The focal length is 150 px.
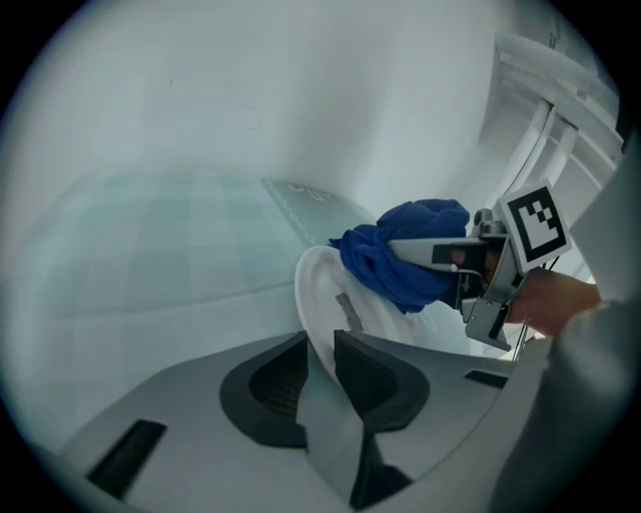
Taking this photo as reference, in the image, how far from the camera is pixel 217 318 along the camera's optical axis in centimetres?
9.8

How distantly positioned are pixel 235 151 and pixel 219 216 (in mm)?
197

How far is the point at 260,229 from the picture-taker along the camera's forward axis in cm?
19.5

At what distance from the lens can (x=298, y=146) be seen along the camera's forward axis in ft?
1.027

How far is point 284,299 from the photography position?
5.53 inches

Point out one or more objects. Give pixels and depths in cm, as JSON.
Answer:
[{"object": "cloth", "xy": [373, 263], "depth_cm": 16.6}]

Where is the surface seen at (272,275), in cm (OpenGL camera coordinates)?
(-5.0, -1.9, -15.4)

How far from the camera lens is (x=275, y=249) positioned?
7.16 inches

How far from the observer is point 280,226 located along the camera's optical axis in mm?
221

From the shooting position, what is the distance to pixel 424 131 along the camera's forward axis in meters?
0.408

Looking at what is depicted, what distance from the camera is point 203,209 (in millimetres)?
167

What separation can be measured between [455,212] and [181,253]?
0.272 metres

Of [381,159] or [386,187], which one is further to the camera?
[386,187]

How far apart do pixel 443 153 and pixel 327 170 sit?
2.199 feet

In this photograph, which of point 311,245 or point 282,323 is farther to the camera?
point 311,245

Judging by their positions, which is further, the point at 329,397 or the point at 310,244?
the point at 310,244

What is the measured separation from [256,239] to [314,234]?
10.1 centimetres

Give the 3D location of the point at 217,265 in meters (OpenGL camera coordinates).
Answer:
(-0.099, -0.008, -0.129)
